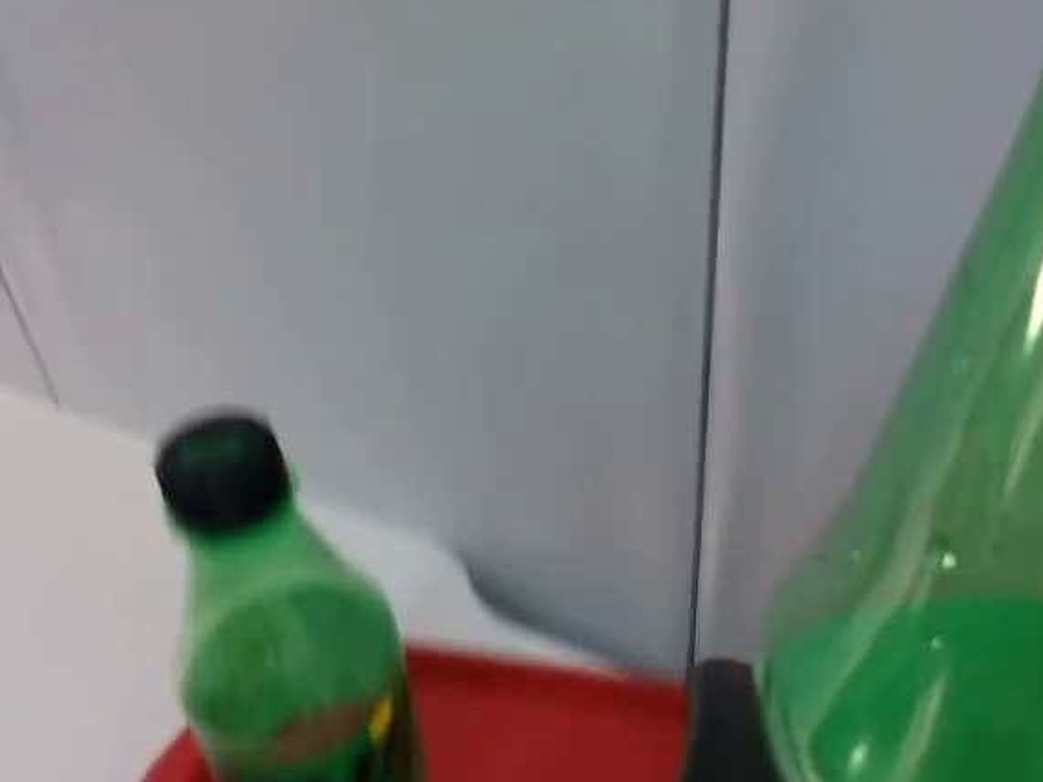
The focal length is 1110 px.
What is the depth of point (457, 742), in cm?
48.9
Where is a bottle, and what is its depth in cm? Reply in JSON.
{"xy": [294, 695], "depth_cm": 30.1}
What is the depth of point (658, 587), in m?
0.499
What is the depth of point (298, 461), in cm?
57.2
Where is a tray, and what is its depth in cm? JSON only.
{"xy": [537, 751], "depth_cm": 48.5}
